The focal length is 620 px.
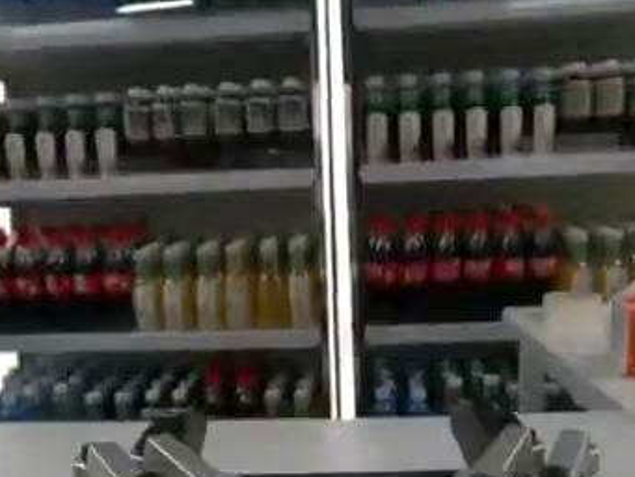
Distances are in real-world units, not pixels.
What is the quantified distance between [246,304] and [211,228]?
0.429 metres

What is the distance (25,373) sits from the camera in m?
1.649

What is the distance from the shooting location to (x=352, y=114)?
1.276 m

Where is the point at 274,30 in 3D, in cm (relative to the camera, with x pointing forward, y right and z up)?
(142.4, -9.7, 46.3)

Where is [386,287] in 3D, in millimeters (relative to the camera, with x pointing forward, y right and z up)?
(1387, 155, -112)

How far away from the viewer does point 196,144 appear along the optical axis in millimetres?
1455

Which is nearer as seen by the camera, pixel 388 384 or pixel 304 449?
pixel 304 449

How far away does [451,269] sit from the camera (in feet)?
4.490

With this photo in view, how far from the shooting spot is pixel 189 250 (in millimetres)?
1454

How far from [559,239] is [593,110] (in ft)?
0.941

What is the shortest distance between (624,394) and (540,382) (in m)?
0.495

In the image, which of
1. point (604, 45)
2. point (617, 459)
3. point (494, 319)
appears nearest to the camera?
point (617, 459)

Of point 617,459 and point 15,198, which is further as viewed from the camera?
point 15,198

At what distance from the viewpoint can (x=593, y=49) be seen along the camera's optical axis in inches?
62.36

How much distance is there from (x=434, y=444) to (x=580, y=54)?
135.0 centimetres

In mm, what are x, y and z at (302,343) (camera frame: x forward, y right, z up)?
(1372, -34, -237)

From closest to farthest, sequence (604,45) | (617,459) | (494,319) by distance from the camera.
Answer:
(617,459)
(494,319)
(604,45)

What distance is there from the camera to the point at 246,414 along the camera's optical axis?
1403mm

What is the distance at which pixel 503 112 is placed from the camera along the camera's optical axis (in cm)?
138.0

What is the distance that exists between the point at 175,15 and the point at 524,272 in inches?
38.77

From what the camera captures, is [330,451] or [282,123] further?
[282,123]

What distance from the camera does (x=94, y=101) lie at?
146.1cm

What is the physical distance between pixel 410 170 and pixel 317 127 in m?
0.239
